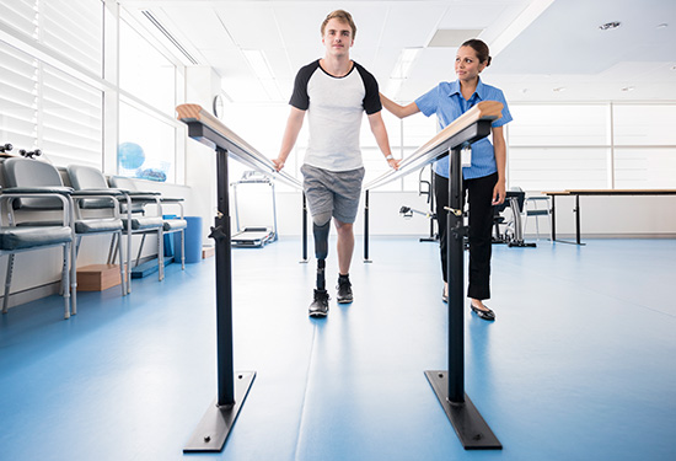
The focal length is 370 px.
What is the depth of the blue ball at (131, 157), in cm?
397.3
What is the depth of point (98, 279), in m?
2.56
